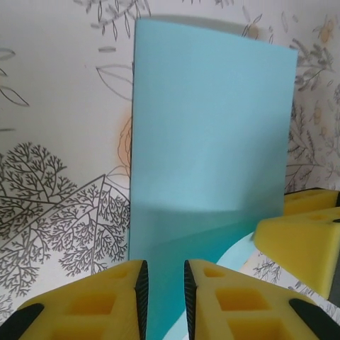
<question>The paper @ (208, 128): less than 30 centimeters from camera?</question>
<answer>Yes</answer>
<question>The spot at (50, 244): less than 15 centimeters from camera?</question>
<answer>Yes</answer>
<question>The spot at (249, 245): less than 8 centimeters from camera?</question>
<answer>No</answer>
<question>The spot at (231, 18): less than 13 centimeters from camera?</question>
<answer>No</answer>
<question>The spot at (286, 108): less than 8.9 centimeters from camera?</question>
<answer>No</answer>
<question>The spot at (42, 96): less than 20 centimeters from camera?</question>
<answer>Yes</answer>
